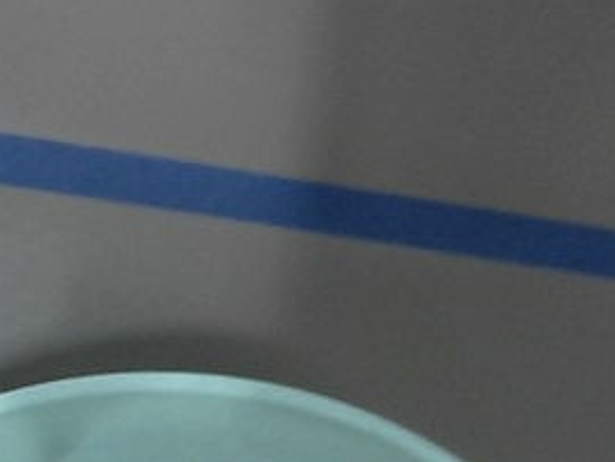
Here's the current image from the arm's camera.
depth at pixel 510,449 (centimetres): 21.6
pixel 67,168 observed depth (centimetres): 20.2
sensor-to-pixel 547,334 distance (centimetres): 21.8
